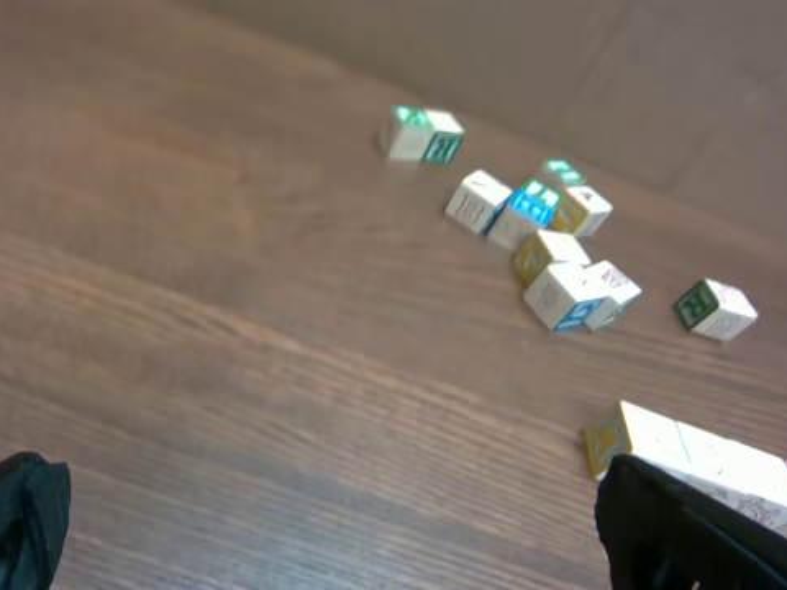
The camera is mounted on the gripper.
In the plane perpendicular to the gripper's axis, the tool must move to align with the letter cube near (422, 136) by 0.085 metres right and 0.001 metres up.
The gap from the gripper tips to the T-lettered cube near (714, 308) is around 0.382 metres.
The camera sees the letter cube near (422, 136) at a depth of 0.421 metres.
